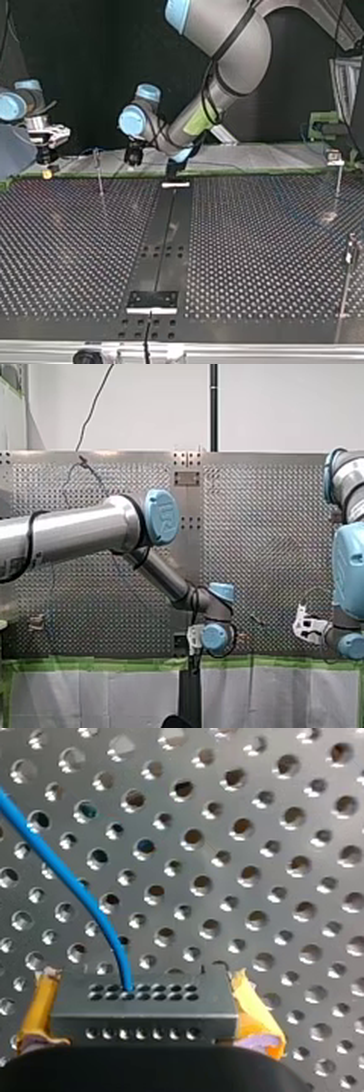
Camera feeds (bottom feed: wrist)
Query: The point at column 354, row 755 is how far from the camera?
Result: 7.9 inches
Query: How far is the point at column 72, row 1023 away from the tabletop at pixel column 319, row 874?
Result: 5.5 inches
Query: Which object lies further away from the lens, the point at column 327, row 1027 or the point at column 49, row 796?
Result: the point at column 327, row 1027
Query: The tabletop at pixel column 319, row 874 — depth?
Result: 8.5 inches
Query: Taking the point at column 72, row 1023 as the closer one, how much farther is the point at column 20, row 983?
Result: 4.8 inches
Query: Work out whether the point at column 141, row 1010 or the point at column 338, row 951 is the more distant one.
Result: the point at column 338, row 951
